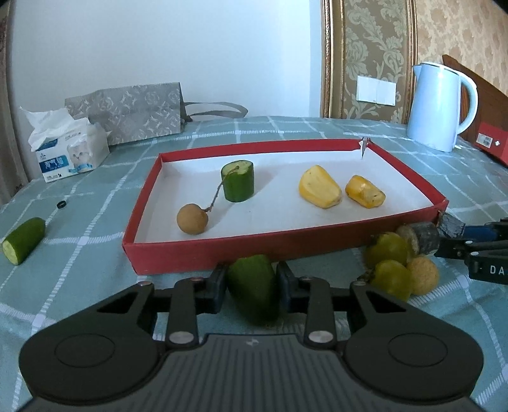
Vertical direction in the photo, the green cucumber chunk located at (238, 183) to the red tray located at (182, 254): down.
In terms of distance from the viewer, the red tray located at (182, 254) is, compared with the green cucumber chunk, closer.
